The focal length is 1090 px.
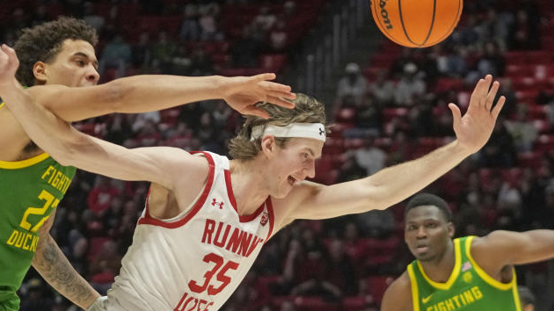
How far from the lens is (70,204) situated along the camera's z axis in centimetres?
1398

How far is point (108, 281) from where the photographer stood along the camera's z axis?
12353mm

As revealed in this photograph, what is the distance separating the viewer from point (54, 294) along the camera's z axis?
12.6 meters

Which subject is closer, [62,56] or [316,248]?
[62,56]

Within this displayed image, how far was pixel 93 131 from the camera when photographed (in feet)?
50.2

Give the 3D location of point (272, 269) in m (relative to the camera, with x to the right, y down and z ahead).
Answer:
(-0.06, 1.35, 12.94)

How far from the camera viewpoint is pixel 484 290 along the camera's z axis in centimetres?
621

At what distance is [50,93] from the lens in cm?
403

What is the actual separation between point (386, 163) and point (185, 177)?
10.1 metres

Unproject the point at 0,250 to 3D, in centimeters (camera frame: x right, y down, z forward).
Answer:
(-114, 39, 446)

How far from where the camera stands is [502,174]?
542 inches

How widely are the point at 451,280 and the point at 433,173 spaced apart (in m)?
1.83

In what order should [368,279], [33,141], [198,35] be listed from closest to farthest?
[33,141] → [368,279] → [198,35]

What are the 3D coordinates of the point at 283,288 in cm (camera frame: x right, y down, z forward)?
(8, 155, 1268)

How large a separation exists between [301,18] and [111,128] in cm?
444

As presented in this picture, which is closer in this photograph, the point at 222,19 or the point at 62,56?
the point at 62,56

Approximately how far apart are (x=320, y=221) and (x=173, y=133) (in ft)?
8.69

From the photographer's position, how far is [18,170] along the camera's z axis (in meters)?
4.43

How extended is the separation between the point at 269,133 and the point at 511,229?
9.19 meters

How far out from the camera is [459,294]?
6.22 metres

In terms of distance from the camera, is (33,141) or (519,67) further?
(519,67)

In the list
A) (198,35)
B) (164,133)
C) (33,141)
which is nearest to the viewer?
(33,141)

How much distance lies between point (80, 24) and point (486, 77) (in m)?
1.75
